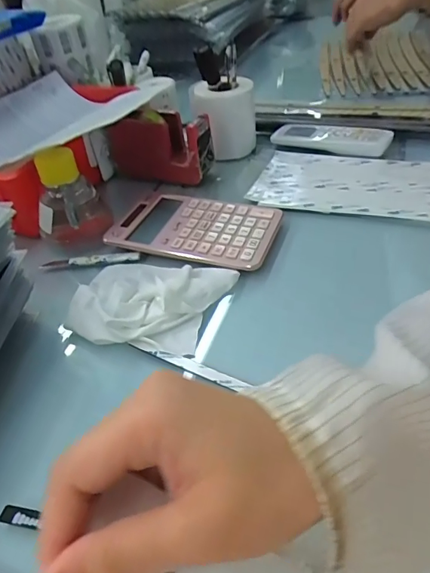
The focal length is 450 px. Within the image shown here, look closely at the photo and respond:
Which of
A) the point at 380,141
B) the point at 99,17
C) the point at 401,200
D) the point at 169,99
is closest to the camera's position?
the point at 401,200

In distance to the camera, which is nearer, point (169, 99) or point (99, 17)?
point (169, 99)

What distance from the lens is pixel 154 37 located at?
3.264 feet

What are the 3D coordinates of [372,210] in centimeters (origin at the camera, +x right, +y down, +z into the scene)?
(17.1, -8.2, 48.7)

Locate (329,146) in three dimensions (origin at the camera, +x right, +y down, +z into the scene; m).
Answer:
(0.154, -0.187, 0.598)

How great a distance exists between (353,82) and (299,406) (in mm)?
825

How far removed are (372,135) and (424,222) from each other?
17.6cm

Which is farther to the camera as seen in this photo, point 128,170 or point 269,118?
point 269,118

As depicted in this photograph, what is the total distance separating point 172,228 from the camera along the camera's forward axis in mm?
492

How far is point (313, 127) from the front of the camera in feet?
2.14

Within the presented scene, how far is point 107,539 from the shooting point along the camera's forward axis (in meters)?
0.15

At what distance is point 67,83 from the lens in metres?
0.70

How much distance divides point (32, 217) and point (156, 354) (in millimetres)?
252

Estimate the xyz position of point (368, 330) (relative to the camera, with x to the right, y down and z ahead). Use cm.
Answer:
(21.7, 6.2, 63.3)

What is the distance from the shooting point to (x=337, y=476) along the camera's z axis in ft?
0.51

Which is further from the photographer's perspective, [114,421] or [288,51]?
[288,51]

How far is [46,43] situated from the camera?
0.69 m

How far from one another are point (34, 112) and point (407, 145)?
0.53 meters

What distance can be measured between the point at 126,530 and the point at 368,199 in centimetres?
45.0

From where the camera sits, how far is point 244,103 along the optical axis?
2.001ft

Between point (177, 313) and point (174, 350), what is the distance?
0.03 meters

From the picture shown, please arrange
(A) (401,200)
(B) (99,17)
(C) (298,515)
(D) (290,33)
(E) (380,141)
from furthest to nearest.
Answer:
(D) (290,33) → (B) (99,17) → (E) (380,141) → (A) (401,200) → (C) (298,515)

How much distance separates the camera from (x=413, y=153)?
1.885 feet
